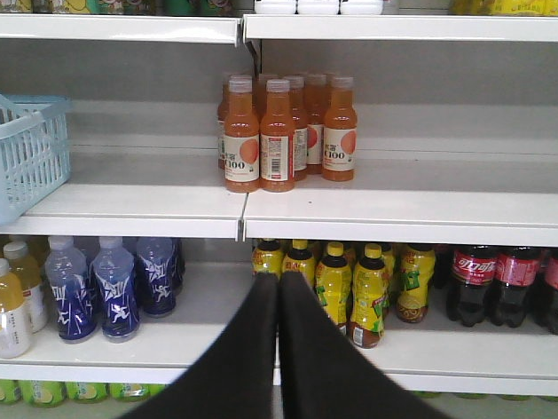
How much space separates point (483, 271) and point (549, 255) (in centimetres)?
14.6

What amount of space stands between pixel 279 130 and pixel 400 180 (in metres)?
0.274

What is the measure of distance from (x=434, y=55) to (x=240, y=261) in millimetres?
662

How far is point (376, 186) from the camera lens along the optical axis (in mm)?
837

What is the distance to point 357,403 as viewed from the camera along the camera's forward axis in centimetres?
6.3

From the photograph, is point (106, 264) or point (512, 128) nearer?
point (106, 264)

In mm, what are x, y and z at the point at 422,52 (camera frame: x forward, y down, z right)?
(925, -332, 303)

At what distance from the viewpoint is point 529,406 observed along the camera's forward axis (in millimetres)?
1055

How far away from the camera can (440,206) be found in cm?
75.5

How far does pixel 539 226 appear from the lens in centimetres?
69.0

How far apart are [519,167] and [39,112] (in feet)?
3.066

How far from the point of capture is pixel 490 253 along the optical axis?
0.866m

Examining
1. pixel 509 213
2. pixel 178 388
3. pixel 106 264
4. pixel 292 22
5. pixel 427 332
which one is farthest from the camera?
pixel 427 332

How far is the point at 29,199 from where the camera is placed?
0.704m

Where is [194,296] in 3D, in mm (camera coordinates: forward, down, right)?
(1017, 198, -194)

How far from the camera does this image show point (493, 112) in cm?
96.2

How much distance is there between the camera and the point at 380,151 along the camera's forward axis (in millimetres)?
1002

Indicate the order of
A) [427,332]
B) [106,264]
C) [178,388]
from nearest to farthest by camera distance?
[178,388] < [106,264] < [427,332]

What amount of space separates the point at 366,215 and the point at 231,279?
472 mm

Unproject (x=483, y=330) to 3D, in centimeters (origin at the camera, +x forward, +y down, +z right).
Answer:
(91.5, 24.7, 41.7)

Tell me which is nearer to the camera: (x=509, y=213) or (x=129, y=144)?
(x=509, y=213)

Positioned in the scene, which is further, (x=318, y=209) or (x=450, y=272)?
(x=450, y=272)

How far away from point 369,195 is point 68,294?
23.08 inches
